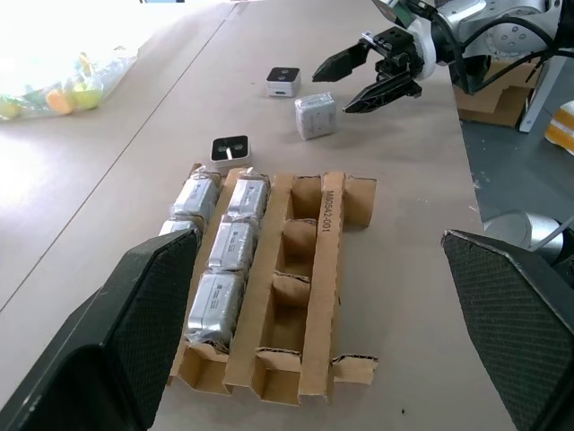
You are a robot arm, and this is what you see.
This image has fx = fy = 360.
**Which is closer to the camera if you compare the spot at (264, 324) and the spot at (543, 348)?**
spot at (543, 348)

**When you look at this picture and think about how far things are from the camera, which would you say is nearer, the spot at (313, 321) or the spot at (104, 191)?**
spot at (313, 321)

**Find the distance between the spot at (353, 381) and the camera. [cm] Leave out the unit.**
21.5

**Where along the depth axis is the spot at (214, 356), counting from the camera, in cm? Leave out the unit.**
22.5

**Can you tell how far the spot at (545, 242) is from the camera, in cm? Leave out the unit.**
35.3

